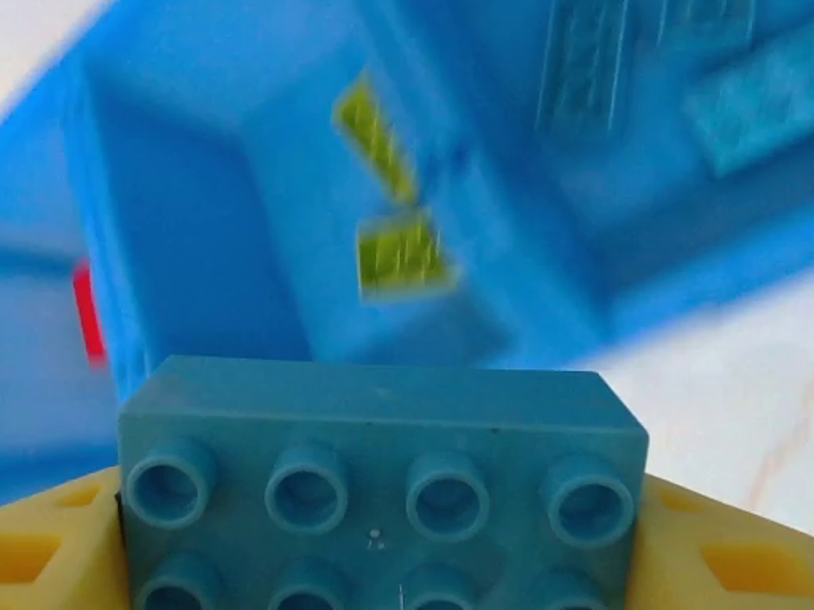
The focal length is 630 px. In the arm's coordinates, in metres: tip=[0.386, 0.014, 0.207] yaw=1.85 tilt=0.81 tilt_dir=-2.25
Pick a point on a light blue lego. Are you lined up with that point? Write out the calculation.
Light blue lego: at (445, 512)
Where the gripper would land, going straight down: (375, 505)
Error right in the image ≈ 0.017 m
Error up in the image ≈ 0.002 m
Image right, in the arm's axes = (cos(yaw), sin(yaw)) = (cos(1.85), sin(1.85)) = (-0.276, 0.961)
Image up, in the arm's axes = (-sin(yaw), cos(yaw)) = (-0.961, -0.276)
Move = error right · image right + error up · image up = 0.017 · (-0.276, 0.961) + 0.002 · (-0.961, -0.276) = (-0.007, 0.016) m
Target = tip + move = (0.386, 0.014) + (-0.007, 0.016) = (0.379, 0.030) m
Length of the move = √((-0.007)² + 0.016²) = 0.017 m
Lined up (within 0.02 m)? 0.017 < 0.02, so yes
